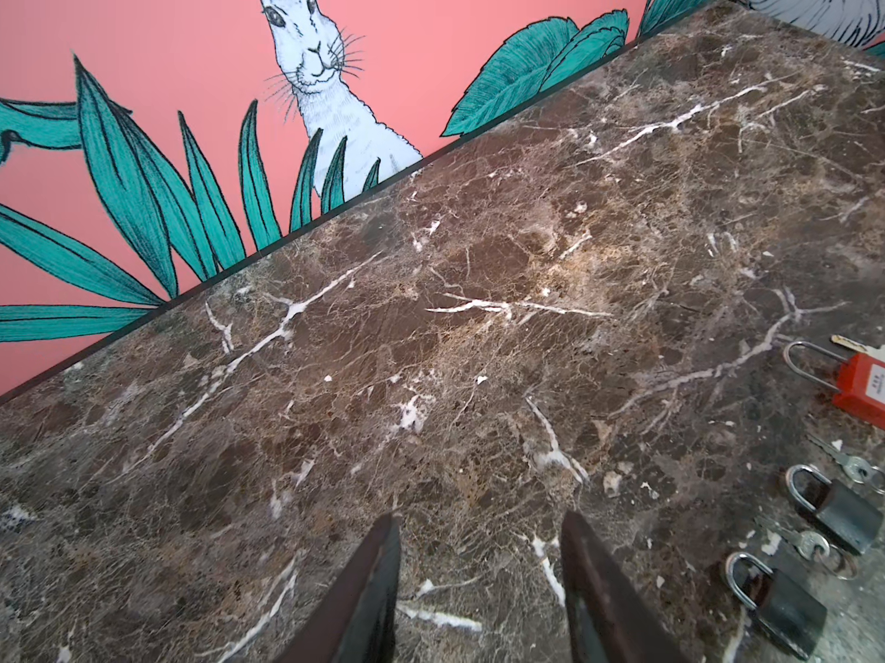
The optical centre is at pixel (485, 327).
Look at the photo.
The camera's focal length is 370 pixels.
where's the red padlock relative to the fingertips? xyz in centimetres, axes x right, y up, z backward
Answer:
(28.6, 0.2, -16.6)
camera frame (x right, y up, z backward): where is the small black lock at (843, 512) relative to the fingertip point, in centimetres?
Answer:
(23.4, -6.4, -14.2)
